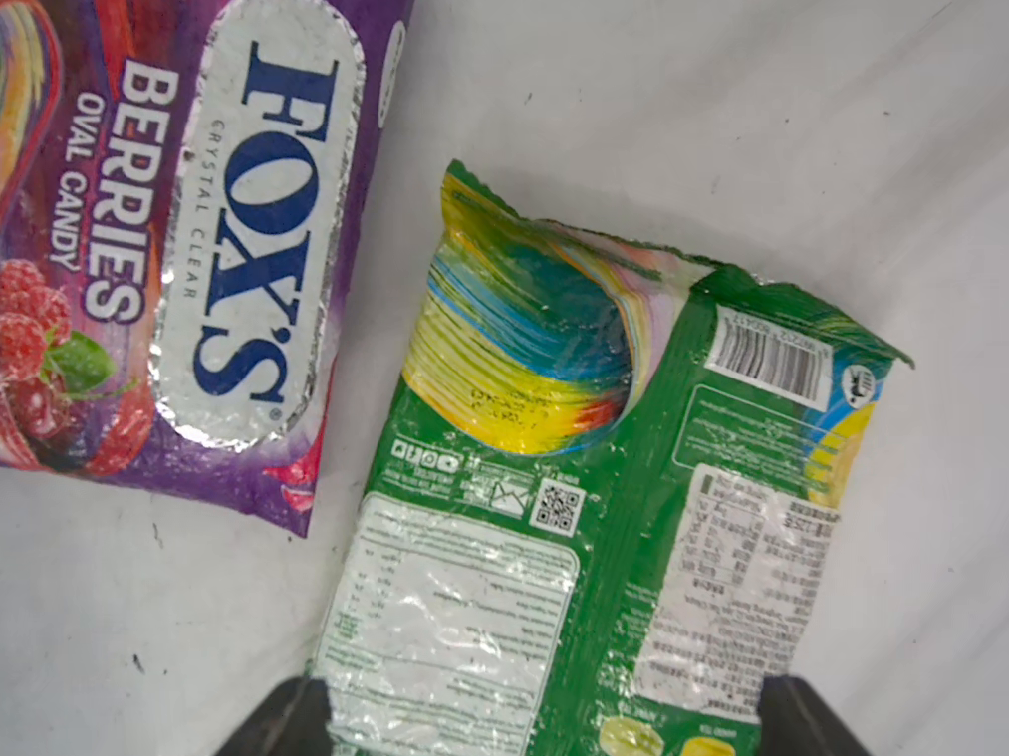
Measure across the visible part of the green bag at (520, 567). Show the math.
Actual size: about 12.4 cm
Opposite edges: (361, 511), (789, 664)
Size in the image = sqrt((789 - 361)^2 + (664 - 511)^2) = 455 px
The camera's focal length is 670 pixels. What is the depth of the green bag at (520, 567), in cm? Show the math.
Depth = focal length * actual size / size in the image = 670 * 12.4 / 455 = 18.3 cm
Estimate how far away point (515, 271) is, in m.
0.166
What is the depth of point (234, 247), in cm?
14.9
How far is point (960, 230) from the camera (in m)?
0.208
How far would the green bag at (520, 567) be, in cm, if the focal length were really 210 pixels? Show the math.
Depth = focal length * actual size / size in the image = 210 * 12.4 / 455 = 5.7 cm
